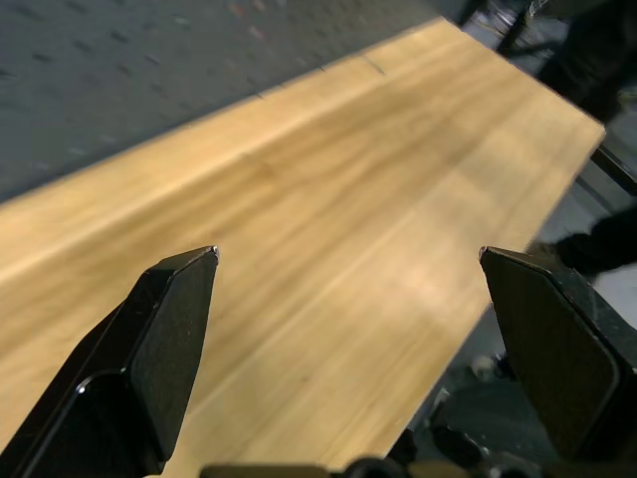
what is distance of point (36, 315) to the camera
Round it.
22 centimetres.

Tell me if point (139, 384) is nearer to the camera than 5 centimetres. (yes/no)
No.

Which is the far one, point (588, 321) or point (258, 324)?
Point (258, 324).

need distance point (588, 321) to point (139, 384)
Round it.
7 centimetres.

